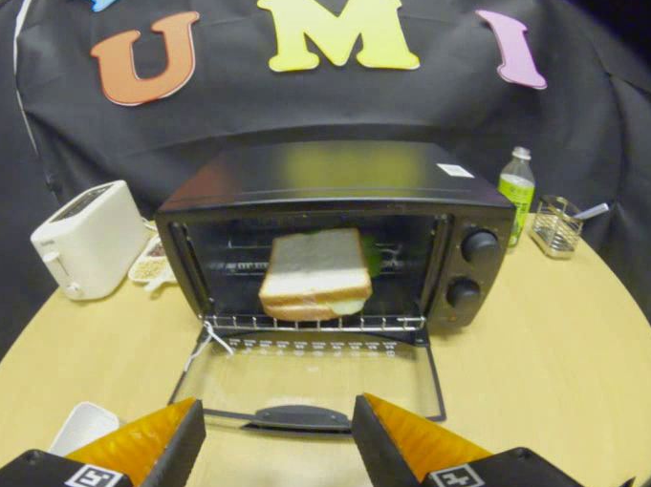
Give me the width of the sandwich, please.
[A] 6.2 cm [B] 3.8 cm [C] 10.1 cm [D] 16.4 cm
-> C
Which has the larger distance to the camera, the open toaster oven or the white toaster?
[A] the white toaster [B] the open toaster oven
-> A
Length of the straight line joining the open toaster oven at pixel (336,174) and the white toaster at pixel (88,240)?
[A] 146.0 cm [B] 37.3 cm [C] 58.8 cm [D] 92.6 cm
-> B
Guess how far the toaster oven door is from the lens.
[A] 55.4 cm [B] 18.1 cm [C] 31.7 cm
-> C
